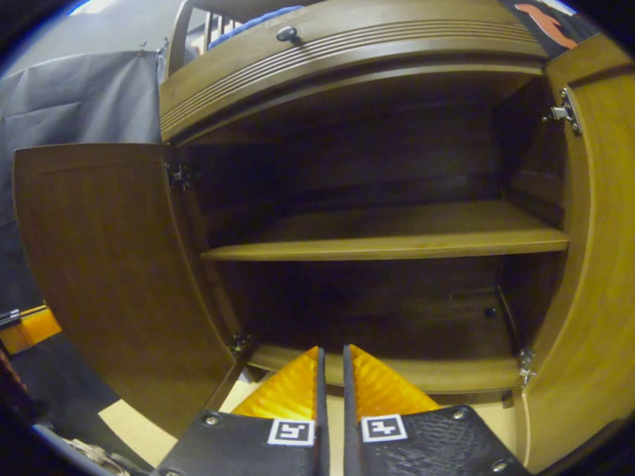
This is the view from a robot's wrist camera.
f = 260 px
> Camera distance of the spot at pixel (x=352, y=222)?
0.446 metres
> Is it the case that the spot at pixel (x=190, y=76) is closer to the camera than the spot at pixel (x=386, y=355)? (yes/no)
Yes
> Give me the range from the camera to the spot at pixel (x=293, y=92).
0.250 metres
> Between the spot at pixel (x=352, y=369) and the spot at pixel (x=131, y=221), which is further from where the shot was taken?
The spot at pixel (x=131, y=221)
> How far away does the spot at pixel (x=491, y=333) sit from the point where this was shot?
0.384 metres
> Find the real distance, not the image one, between the spot at pixel (x=352, y=222) and the spot at pixel (x=491, y=333).
0.376 metres
